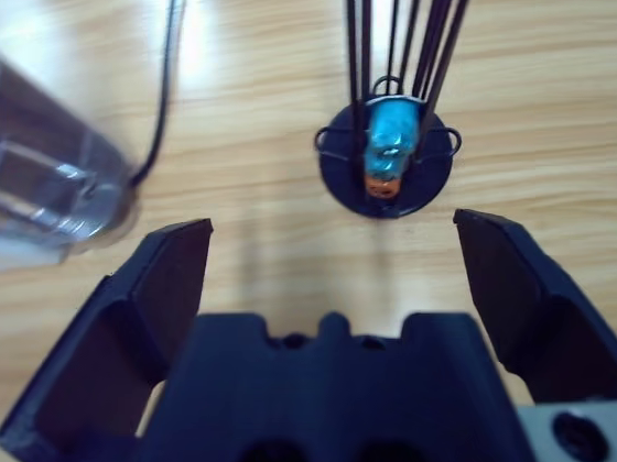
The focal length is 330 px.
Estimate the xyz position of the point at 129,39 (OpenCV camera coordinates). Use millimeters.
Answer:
(-184, -198, 352)

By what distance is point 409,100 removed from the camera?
17.0 centimetres

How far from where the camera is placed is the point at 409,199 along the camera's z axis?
0.257m

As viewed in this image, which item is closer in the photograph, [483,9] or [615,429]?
[615,429]

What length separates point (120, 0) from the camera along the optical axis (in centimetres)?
36.8

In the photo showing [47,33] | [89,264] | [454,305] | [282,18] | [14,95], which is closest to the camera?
[14,95]

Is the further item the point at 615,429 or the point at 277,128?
the point at 277,128

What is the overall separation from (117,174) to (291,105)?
0.518 feet

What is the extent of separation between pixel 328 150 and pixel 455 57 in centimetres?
14.7

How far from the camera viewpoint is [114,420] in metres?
0.071

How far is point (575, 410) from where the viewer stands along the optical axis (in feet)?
0.143

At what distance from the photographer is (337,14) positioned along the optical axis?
0.320 metres

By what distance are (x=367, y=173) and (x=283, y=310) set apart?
0.410 feet

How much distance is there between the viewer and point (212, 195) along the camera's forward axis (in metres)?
0.294

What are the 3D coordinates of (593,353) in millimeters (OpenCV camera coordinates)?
(56, 24, 59)

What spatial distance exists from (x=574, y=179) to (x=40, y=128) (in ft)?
1.243

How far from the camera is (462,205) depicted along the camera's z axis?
10.14 inches

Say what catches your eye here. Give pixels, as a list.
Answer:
- black wire stand (385,160)
